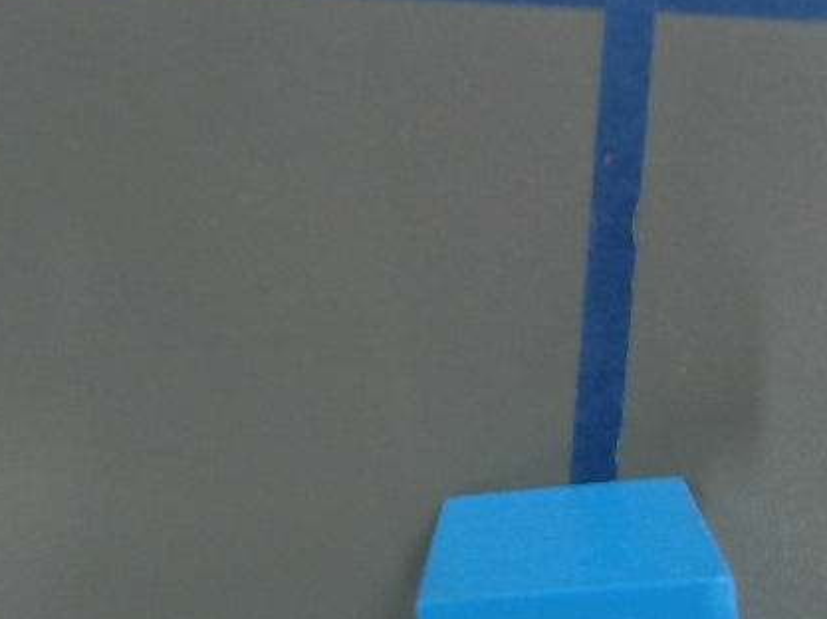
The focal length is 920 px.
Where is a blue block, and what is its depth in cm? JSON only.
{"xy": [578, 608], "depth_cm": 12.9}
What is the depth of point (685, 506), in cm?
16.0
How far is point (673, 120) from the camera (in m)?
0.179
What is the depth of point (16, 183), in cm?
18.7
